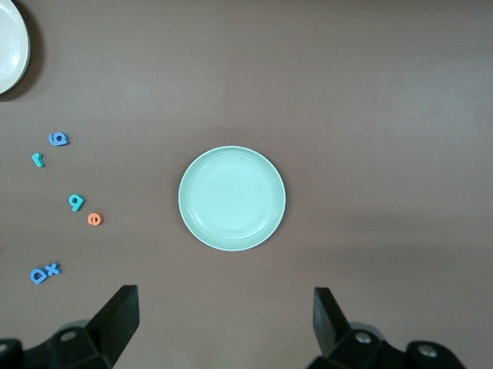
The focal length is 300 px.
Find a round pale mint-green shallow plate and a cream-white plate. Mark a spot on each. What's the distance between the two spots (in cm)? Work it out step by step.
Round pale mint-green shallow plate: at (232, 194), depth ≈ 57.2 cm
Cream-white plate: at (14, 36), depth ≈ 53.5 cm
Gap across the image ≈ 48.5 cm
Depth gap = 57.2 - 53.5 = 3.7 cm
Total distance = √(gap across the image² + depth gap²) = √(48.5² + 3.7²) = 48.6 cm
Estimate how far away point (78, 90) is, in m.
0.56
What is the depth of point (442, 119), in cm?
54.0
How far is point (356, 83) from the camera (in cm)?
53.6
